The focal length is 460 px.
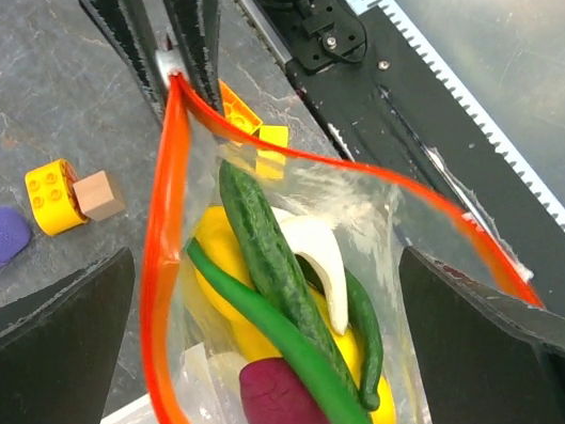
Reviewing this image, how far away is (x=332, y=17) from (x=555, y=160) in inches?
9.43

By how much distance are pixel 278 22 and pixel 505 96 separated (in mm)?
224

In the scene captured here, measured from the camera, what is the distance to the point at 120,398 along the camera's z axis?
373 millimetres

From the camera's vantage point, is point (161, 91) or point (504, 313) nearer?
point (504, 313)

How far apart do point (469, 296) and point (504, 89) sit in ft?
1.251

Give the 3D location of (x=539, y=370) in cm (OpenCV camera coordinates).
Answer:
(4.0, 2.5, 7.4)

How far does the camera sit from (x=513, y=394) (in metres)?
0.082

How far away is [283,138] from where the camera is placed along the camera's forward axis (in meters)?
0.412

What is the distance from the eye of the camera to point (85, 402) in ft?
0.362

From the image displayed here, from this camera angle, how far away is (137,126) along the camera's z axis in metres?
0.438

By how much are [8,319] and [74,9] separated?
0.491 m

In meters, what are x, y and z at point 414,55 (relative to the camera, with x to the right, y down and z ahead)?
(0.125, -0.148, 0.435)

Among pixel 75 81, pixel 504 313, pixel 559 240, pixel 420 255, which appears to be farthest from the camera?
pixel 75 81

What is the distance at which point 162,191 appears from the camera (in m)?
0.140

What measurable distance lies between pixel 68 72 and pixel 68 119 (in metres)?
0.054

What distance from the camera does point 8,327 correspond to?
0.276ft

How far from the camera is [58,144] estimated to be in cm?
43.9

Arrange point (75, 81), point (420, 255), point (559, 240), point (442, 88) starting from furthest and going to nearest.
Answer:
point (75, 81) > point (442, 88) > point (559, 240) > point (420, 255)

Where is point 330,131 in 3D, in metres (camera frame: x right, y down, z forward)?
(0.044, -0.074, 0.424)

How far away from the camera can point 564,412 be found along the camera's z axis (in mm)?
68

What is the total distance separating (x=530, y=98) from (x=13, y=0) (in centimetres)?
54.0

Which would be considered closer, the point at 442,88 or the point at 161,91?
the point at 161,91
